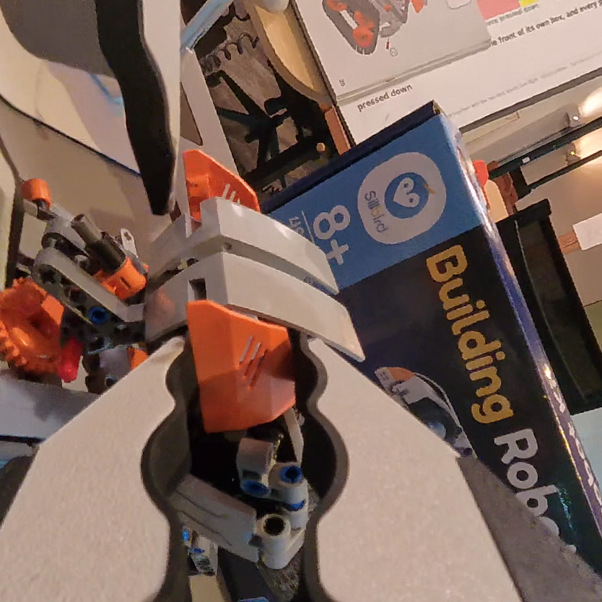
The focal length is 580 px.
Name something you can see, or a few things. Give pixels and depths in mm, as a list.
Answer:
- orange gear (21, 325): 157 mm
- orange panel (242, 370): 128 mm

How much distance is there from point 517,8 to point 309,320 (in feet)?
1.251

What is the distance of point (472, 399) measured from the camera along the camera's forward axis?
29.8 cm

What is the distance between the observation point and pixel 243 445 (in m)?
0.130

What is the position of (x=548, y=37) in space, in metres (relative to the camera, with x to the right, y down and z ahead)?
(0.165, -0.169, 0.450)

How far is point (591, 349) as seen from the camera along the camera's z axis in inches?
48.74

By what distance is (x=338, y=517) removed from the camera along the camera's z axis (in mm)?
79

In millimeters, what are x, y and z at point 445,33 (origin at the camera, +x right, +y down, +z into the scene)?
(88, -160, 413)

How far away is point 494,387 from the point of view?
0.294 m

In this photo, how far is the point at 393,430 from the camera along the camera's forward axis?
0.099m

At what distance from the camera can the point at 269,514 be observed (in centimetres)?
13.6

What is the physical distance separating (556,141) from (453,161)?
3.188 m

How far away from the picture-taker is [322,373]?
0.115 metres
